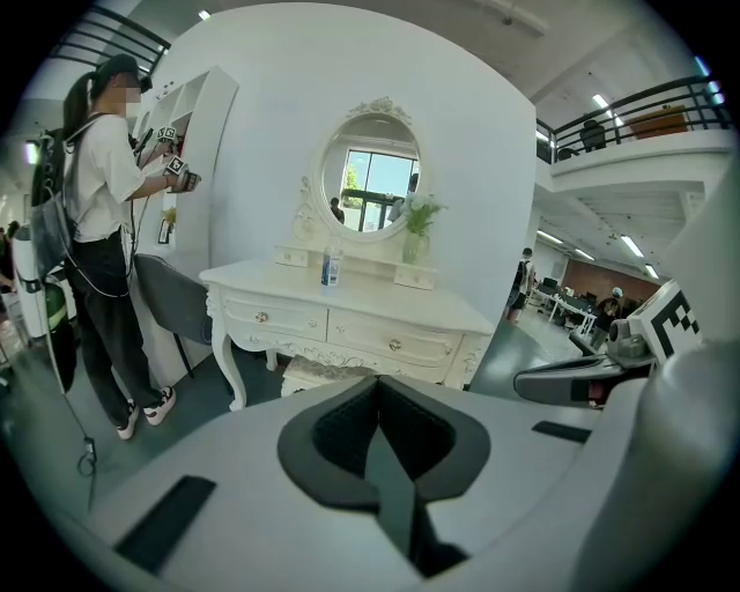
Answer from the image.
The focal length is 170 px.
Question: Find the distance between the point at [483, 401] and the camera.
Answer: 6.9 centimeters

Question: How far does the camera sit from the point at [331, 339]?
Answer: 51.2 centimeters

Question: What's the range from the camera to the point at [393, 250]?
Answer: 78.6 centimeters

